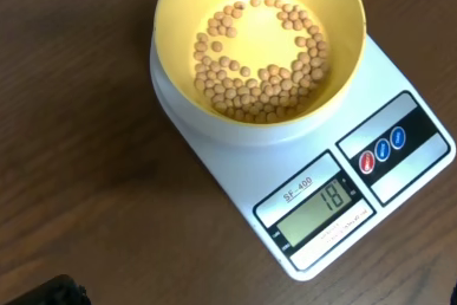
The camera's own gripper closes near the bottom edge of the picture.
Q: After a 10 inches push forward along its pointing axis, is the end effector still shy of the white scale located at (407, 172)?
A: no
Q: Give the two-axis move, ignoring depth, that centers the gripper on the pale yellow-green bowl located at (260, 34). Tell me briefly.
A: The offset is 0.3 inches left and 1.3 inches up.
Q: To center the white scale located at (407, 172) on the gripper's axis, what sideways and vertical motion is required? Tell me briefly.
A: Move the gripper 3.8 inches right and 2.2 inches down.
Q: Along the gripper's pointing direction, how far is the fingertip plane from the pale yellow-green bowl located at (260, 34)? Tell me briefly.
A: About 7.9 inches.
